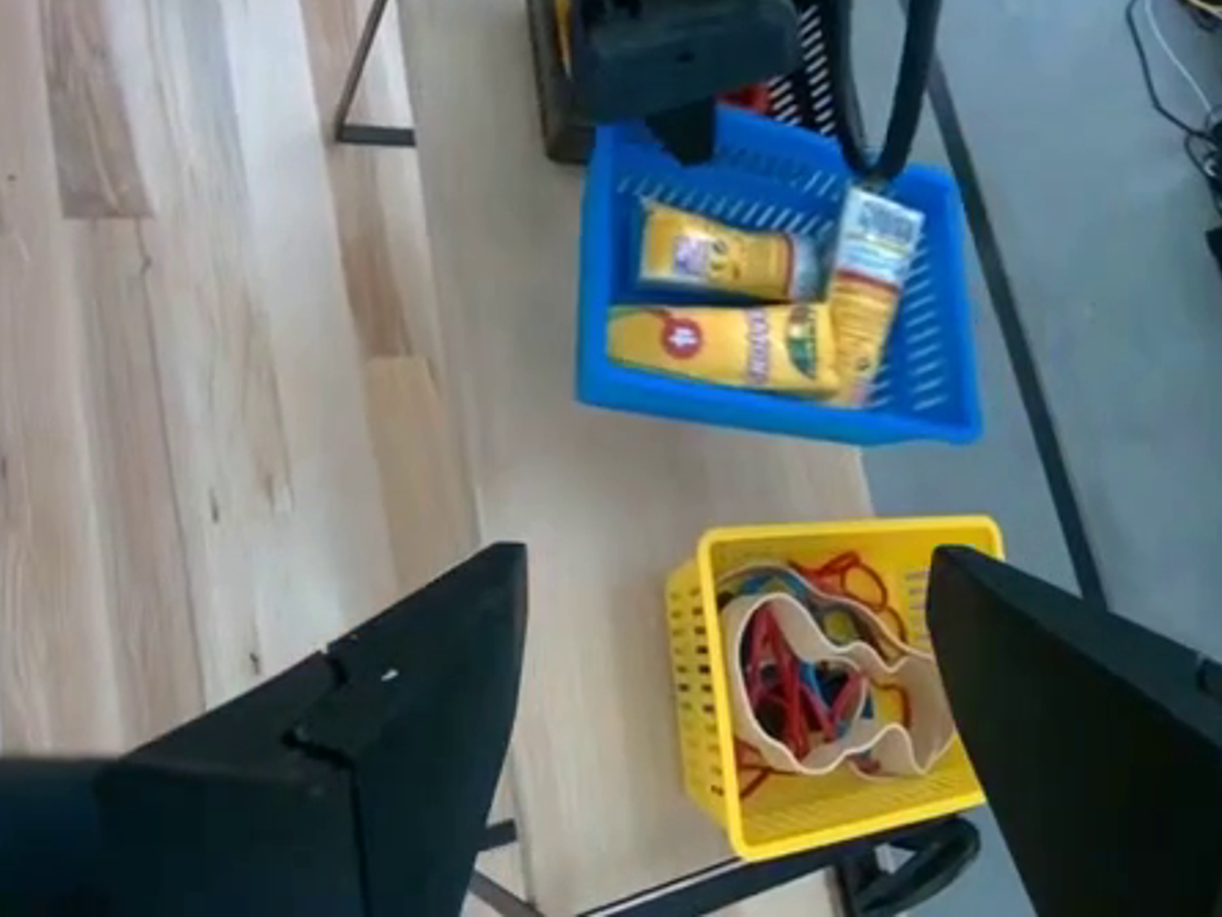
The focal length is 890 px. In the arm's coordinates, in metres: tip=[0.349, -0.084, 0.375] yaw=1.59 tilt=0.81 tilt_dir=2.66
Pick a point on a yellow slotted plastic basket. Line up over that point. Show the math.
Yellow slotted plastic basket: pixel (825, 685)
Spot straight below the gripper: (313, 688)
Offset right in the picture ≈ 0.172 m
Offset up in the picture ≈ 0.000 m
Picture right, in the arm's axes = (cos(yaw), sin(yaw)) = (cos(1.59), sin(1.59)) = (-0.019, 1.000)
Picture up, in the arm's axes = (-sin(yaw), cos(yaw)) = (-1.000, -0.019)
Move = offset right × picture right + offset up × picture up = 0.172 × (-0.019, 1.000) + 0.000 × (-1.000, -0.019) = (-0.003, 0.172) m
New position = tip + move = (0.349, -0.084) + (-0.003, 0.172) = (0.346, 0.088) m
Length of the move = √((-0.003)² + 0.172²) = 0.172 m
Lined up to begin with (within 0.02 m)? 0.172 ≥ 0.02, so no
